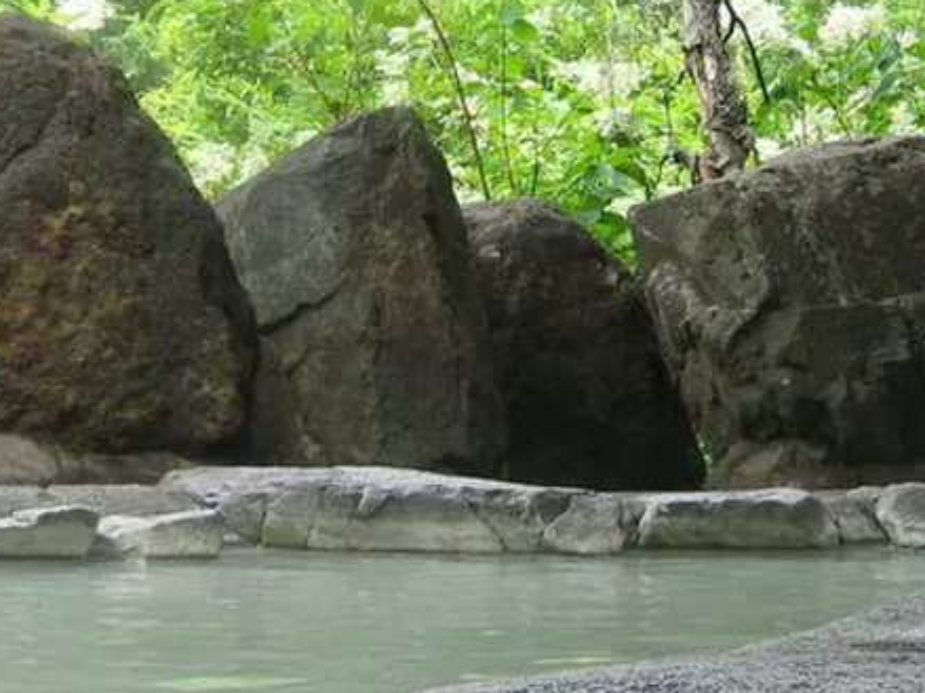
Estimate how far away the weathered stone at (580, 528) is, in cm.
798.8
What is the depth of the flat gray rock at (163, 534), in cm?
756.6
